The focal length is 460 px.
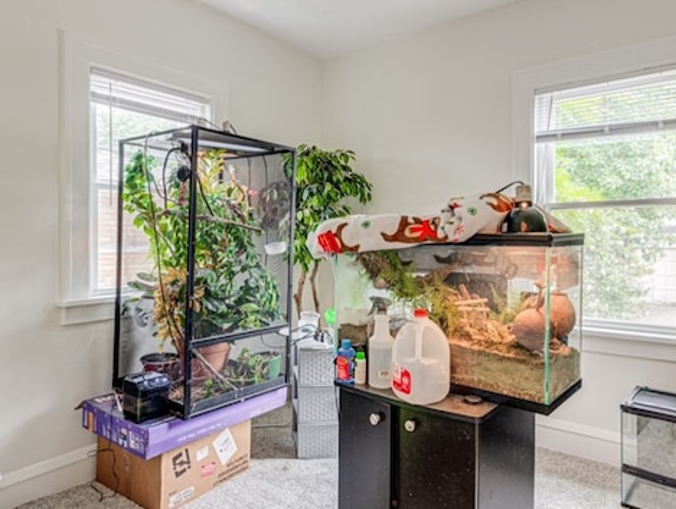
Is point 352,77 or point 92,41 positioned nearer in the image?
point 92,41

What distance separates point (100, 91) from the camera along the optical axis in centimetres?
241

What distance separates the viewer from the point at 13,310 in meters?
2.13

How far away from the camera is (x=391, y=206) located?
133 inches

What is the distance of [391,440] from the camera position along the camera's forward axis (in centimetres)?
140

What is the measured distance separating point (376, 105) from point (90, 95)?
1.90m

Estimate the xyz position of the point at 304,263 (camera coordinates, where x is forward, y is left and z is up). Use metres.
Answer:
(3.18, 0.22, -0.06)

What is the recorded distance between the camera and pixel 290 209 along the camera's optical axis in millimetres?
2604

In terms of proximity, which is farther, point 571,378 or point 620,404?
point 620,404

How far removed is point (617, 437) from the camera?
8.06ft

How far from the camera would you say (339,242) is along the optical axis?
1.49 metres

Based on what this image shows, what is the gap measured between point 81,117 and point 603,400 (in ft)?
10.2

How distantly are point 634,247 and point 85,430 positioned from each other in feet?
9.93

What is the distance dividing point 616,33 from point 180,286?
2.61 metres

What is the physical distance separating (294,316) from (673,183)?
8.22ft

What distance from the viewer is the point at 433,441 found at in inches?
52.1

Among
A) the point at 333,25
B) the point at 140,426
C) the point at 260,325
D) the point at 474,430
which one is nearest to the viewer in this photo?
the point at 474,430

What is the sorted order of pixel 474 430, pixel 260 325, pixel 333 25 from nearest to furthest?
pixel 474 430 → pixel 260 325 → pixel 333 25

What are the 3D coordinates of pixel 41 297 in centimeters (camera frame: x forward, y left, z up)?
(222, 139, -20)

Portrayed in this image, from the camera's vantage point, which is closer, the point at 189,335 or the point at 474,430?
the point at 474,430

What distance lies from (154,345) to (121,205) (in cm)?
77

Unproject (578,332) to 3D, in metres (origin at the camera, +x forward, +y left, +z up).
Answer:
(1.54, -0.82, -0.26)

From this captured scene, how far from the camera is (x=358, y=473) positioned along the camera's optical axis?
150 centimetres
